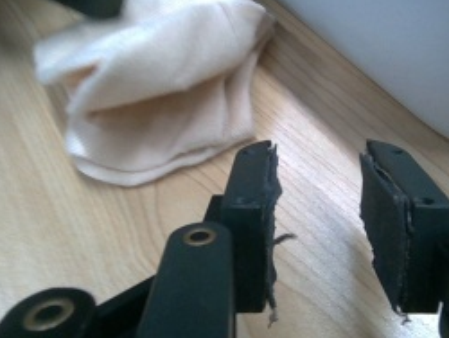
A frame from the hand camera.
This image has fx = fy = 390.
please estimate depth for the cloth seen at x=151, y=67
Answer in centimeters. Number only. 13.5
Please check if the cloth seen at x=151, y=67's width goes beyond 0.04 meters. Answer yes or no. Yes
